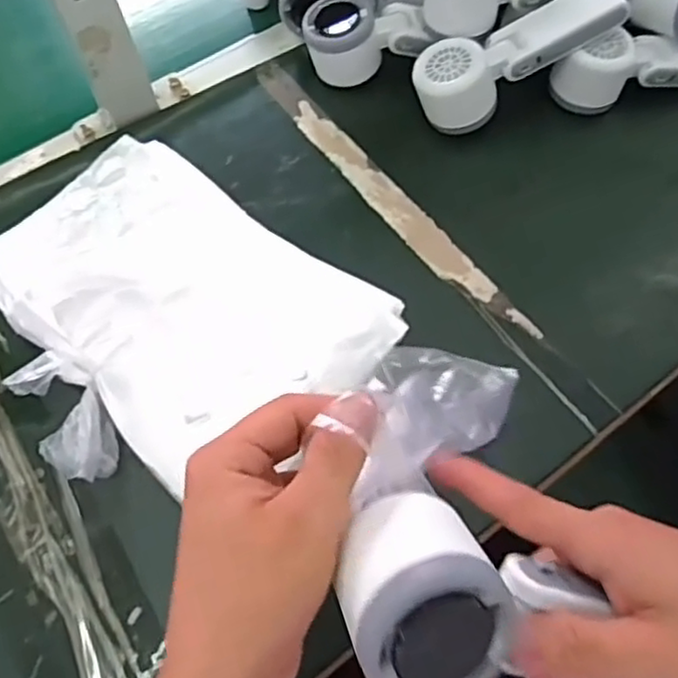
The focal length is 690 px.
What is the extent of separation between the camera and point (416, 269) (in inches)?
19.59

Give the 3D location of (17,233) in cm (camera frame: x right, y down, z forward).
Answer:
(-20.4, -7.1, 44.0)

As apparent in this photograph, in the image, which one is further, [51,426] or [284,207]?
[284,207]

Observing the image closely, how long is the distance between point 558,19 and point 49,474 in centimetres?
48.1

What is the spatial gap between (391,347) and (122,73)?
11.71 inches

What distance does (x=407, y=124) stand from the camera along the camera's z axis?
1.967 feet

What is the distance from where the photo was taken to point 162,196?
0.46 m

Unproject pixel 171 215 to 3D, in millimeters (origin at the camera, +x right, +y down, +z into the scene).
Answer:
(-111, -86, 457)

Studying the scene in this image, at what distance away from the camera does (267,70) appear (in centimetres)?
57.7

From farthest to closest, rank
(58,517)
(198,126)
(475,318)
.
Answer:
1. (198,126)
2. (475,318)
3. (58,517)

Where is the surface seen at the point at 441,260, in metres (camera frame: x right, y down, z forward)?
(0.074, -0.061, 0.499)

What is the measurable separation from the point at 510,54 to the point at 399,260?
0.594 feet

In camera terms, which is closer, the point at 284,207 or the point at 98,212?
the point at 98,212

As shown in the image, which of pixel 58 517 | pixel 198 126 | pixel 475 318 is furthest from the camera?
pixel 198 126

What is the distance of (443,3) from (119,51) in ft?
0.82

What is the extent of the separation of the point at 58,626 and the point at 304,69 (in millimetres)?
451

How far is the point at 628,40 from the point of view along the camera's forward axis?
522 millimetres

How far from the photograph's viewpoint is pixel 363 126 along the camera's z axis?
60.5 cm

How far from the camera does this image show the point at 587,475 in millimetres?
1245

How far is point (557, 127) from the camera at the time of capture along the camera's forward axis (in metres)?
0.58

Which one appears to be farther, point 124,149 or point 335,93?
point 335,93

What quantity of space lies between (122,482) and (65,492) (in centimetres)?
3.4

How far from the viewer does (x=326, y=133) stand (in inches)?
21.69
